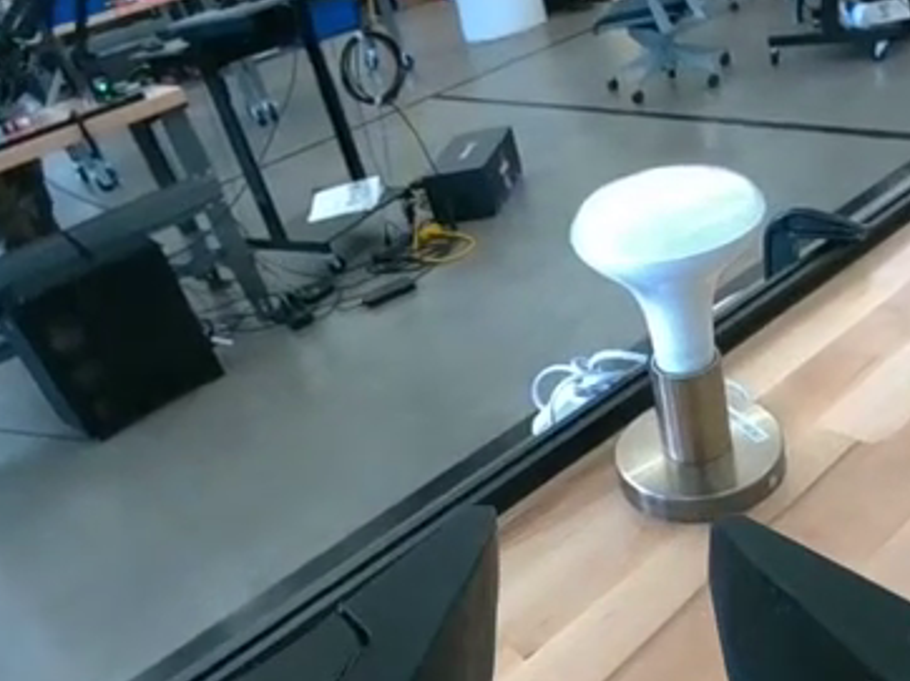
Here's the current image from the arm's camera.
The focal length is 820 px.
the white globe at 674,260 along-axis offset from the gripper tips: 269 millimetres
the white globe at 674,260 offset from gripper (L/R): Right 54 millimetres
